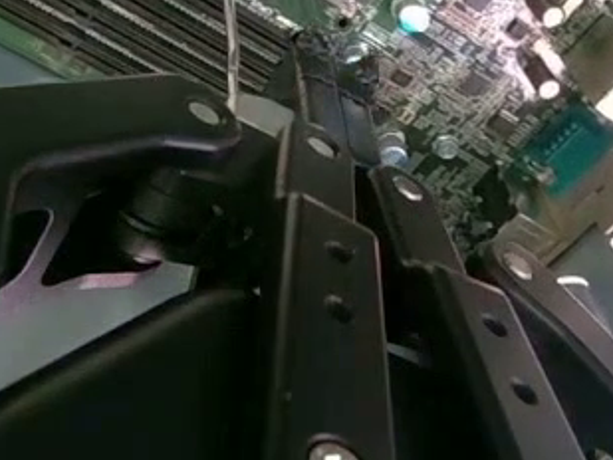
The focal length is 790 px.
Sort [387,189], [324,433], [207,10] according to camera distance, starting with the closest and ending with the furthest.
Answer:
[324,433] → [387,189] → [207,10]

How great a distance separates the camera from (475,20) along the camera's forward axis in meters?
0.214

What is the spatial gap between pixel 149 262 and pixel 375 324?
0.124 ft

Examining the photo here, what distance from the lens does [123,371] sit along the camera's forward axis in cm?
7.3

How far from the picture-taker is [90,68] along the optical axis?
215 millimetres

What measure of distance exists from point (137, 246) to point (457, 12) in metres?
0.137

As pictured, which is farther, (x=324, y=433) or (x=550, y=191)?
(x=550, y=191)

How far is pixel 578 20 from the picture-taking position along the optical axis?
21.5 centimetres

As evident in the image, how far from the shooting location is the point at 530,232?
0.228m

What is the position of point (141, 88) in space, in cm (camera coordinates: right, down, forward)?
(-2.3, -2.0, 10.7)

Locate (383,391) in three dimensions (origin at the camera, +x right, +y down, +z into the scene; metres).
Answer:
(0.007, 0.015, 0.076)

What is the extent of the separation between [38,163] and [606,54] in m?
0.166

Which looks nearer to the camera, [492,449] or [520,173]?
[492,449]

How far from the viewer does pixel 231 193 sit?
110 millimetres

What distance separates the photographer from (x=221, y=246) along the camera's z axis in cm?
11.2

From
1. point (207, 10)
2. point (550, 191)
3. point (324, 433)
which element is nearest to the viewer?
point (324, 433)

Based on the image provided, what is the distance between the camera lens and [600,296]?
21.0 centimetres

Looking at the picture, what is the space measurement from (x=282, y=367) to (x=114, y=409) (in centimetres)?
1.5

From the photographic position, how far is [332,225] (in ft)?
0.318

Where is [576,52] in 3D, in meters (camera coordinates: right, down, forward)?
(0.074, -0.049, 0.217)

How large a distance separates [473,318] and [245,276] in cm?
2.7

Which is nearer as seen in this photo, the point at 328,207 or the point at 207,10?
the point at 328,207

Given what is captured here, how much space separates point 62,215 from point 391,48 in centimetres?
14.3
